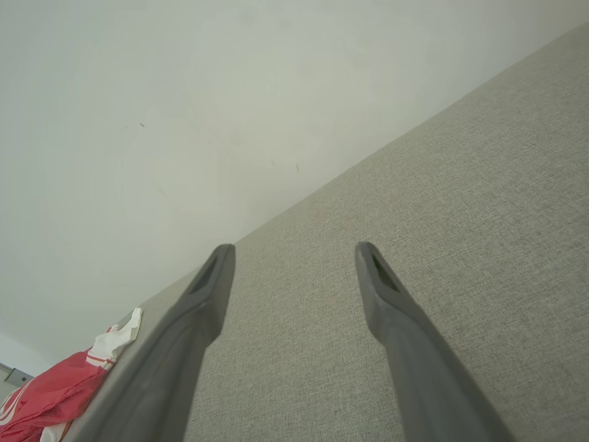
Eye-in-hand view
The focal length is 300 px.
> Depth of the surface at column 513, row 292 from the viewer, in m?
0.163 m
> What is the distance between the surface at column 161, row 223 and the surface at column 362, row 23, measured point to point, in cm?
56.0 cm
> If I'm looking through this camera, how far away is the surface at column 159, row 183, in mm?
650 mm
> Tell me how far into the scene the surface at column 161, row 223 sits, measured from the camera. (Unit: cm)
69.8 cm
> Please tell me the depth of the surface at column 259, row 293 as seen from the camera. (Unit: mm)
332 mm
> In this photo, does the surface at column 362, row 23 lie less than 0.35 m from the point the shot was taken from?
no
